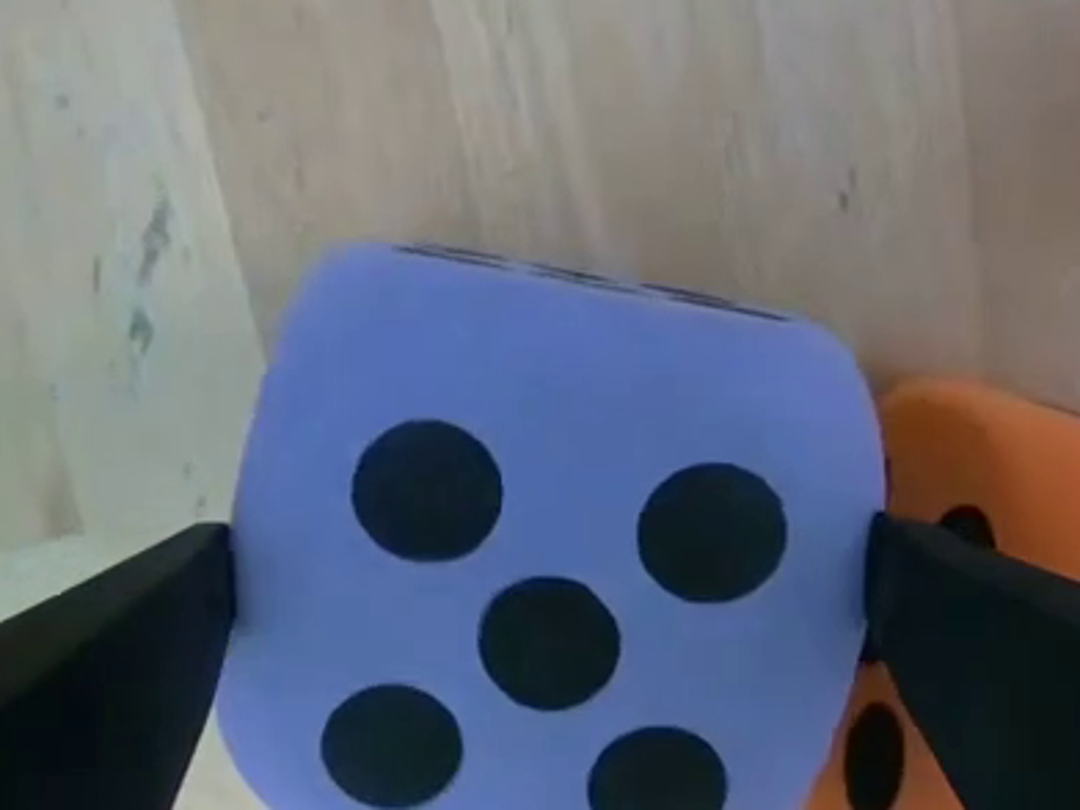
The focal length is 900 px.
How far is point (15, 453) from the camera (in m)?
0.183
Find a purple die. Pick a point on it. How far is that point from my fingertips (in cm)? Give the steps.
Where the fingertips would meet: at (547, 551), depth ≈ 11.0 cm
Purple die: at (557, 491), depth ≈ 10.4 cm
Ahead = object depth − fingertip depth = 10.4 − 11.0 = -0.6 cm
Right of the fingertips ≈ 0.1 cm
Down from the fingertips ≈ -0.8 cm
Total distance = √(ahead² + right² + down²) = √((-0.6)² + 0.1² + (-0.8)²) = 1.0 cm
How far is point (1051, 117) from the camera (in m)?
0.164
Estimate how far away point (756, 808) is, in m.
0.111
